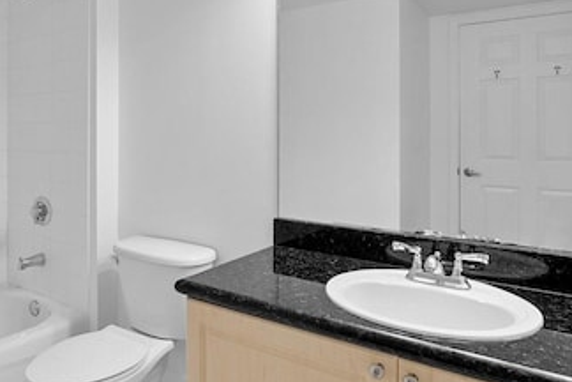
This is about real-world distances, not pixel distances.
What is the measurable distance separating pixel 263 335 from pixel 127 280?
3.34 ft

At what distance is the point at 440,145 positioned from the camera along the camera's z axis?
1.67 metres

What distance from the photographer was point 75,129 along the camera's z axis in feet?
7.42

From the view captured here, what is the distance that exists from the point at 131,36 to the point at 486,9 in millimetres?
1484

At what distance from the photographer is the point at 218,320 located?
55.3 inches

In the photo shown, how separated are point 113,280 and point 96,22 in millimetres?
1283

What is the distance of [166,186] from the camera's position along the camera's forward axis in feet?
7.19

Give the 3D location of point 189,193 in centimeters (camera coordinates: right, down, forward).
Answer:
(-43, 1, 213)

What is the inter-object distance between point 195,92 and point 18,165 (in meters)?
1.22

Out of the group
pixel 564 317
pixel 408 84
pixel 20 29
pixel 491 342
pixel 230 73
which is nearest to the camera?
pixel 491 342

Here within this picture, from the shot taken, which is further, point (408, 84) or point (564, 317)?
point (408, 84)

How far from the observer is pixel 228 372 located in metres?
1.40

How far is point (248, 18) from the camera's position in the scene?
6.32 feet

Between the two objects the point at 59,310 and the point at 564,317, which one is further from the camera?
the point at 59,310

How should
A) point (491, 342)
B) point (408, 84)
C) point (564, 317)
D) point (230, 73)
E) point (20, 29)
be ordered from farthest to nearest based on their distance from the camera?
1. point (20, 29)
2. point (230, 73)
3. point (408, 84)
4. point (564, 317)
5. point (491, 342)

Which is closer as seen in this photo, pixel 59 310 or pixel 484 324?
pixel 484 324

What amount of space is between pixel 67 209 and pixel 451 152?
174 centimetres

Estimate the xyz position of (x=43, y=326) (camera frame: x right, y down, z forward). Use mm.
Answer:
(-1110, 622, 2119)

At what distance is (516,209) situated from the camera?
5.30 ft

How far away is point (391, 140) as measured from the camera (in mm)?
1726

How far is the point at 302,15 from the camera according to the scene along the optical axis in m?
1.81

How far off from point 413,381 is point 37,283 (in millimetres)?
2074

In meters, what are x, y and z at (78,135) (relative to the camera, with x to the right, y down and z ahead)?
(-1.03, -0.27, 2.25)
